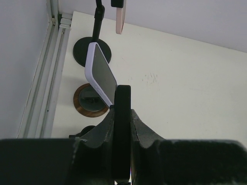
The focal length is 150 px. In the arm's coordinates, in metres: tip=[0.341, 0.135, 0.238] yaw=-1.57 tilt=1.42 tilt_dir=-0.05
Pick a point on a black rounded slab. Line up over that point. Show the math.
Black rounded slab: pixel (122, 127)
Where the gripper would land: (122, 112)
Error right in the picture ~ -0.009 m
Error up in the picture ~ -0.025 m
Picture right, in the arm's axes = (cos(yaw), sin(yaw)) = (cos(-1.57), sin(-1.57)) = (0.001, -1.000)
Picture up, in the arm's axes = (-sin(yaw), cos(yaw)) = (1.000, 0.001)
Move = error right * picture right + error up * picture up = -0.009 * (0.001, -1.000) + (-0.025) * (1.000, 0.001) = (-0.025, 0.009) m
New position = tip + move = (0.341, 0.135) + (-0.025, 0.009) = (0.316, 0.144) m
Distance to move = sqrt((-0.025)**2 + 0.009**2) = 0.027 m
Lined up before moving (within 0.02 m)? 0.027 >= 0.02, so no
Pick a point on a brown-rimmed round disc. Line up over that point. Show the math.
Brown-rimmed round disc: pixel (89, 102)
Where the gripper would land: (122, 112)
Error right in the picture ~ -0.021 m
Error up in the picture ~ 0.109 m
Picture right, in the arm's axes = (cos(yaw), sin(yaw)) = (cos(-1.57), sin(-1.57)) = (0.001, -1.000)
Picture up, in the arm's axes = (-sin(yaw), cos(yaw)) = (1.000, 0.001)
Move = error right * picture right + error up * picture up = -0.021 * (0.001, -1.000) + 0.109 * (1.000, 0.001) = (0.109, 0.021) m
New position = tip + move = (0.341, 0.135) + (0.109, 0.021) = (0.450, 0.156) m
Distance to move = sqrt(0.109**2 + 0.021**2) = 0.111 m
Lined up before moving (within 0.02 m)? 0.111 >= 0.02, so no
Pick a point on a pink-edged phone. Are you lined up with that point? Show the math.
Pink-edged phone: pixel (120, 19)
Where the gripper would land: (122, 112)
Error right in the picture ~ 0.008 m
Error up in the picture ~ 0.216 m
Picture right, in the arm's axes = (cos(yaw), sin(yaw)) = (cos(-1.57), sin(-1.57)) = (0.001, -1.000)
Picture up, in the arm's axes = (-sin(yaw), cos(yaw)) = (1.000, 0.001)
Move = error right * picture right + error up * picture up = 0.008 * (0.001, -1.000) + 0.216 * (1.000, 0.001) = (0.216, -0.008) m
New position = tip + move = (0.341, 0.135) + (0.216, -0.008) = (0.557, 0.127) m
Distance to move = sqrt(0.216**2 + (-0.008)**2) = 0.216 m
Lined up (within 0.02 m)? 0.216 >= 0.02, so no
